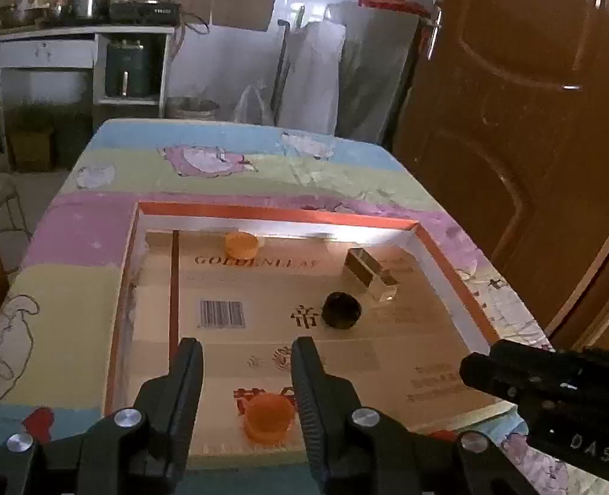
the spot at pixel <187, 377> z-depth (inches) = 3.7
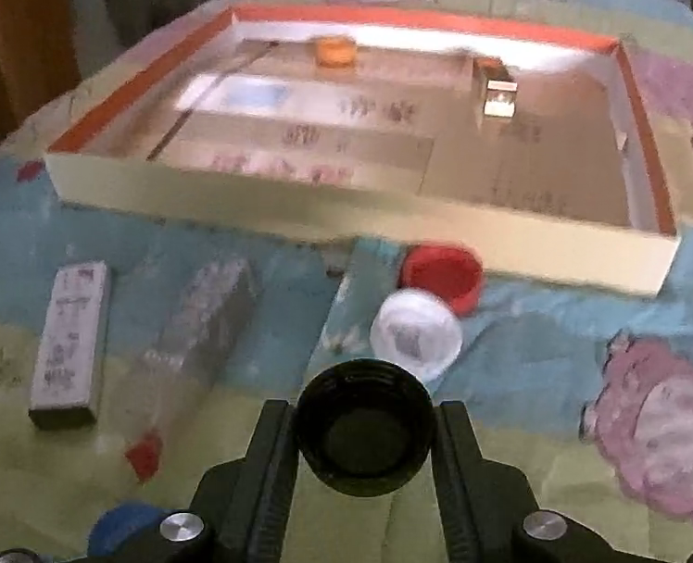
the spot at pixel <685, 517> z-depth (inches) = 5.8
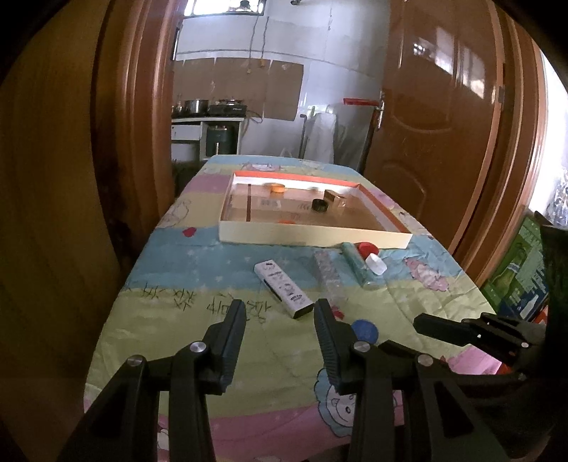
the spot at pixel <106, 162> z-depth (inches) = 7.6
